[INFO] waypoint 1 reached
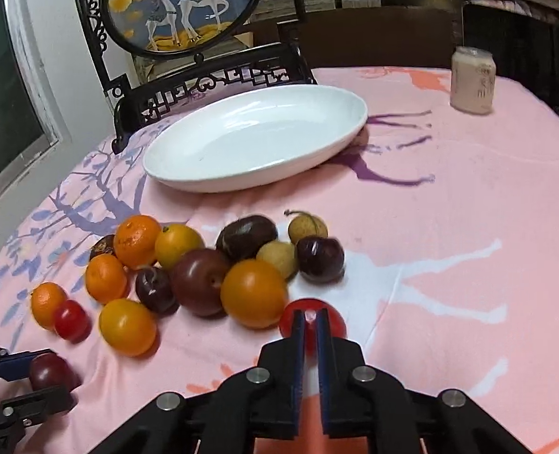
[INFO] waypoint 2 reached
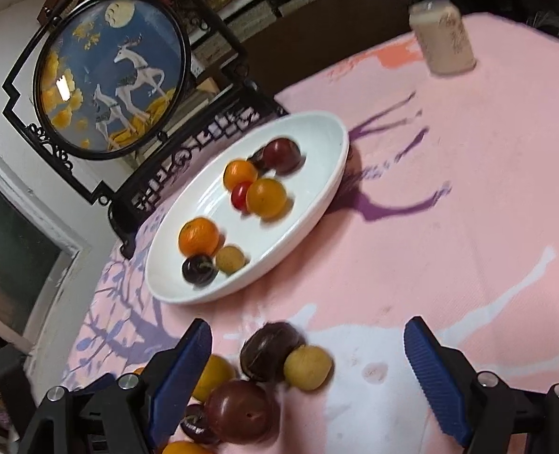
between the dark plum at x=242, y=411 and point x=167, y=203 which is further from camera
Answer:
Point x=167, y=203.
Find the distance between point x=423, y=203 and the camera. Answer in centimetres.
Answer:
17.9 cm.
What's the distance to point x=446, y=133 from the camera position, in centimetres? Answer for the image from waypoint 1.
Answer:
27.2 cm.
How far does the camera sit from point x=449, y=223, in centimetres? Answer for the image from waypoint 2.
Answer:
15.6 cm.
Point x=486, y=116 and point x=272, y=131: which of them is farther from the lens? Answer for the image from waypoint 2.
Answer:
Point x=272, y=131.
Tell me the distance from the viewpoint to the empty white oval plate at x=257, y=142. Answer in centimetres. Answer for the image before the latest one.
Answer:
32.7 cm.
